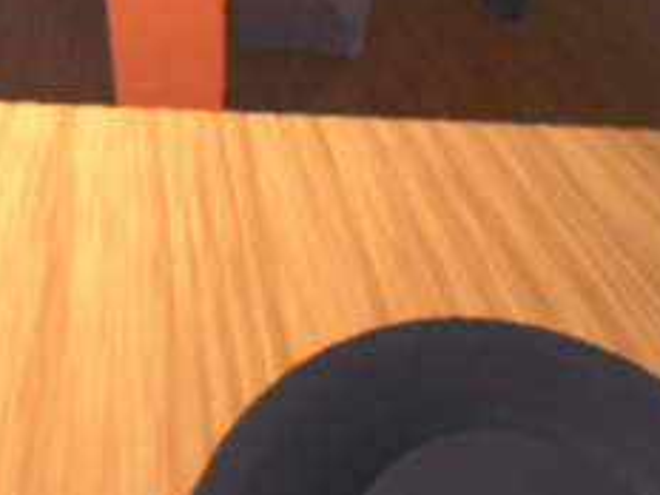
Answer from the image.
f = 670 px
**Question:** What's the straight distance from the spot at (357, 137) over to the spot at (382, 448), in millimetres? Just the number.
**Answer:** 199

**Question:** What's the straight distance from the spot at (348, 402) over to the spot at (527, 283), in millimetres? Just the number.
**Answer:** 117

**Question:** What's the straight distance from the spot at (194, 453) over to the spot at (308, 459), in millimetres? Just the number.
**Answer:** 36

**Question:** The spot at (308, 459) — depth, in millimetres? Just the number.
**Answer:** 195

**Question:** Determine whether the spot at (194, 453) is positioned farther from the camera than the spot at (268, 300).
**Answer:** No.

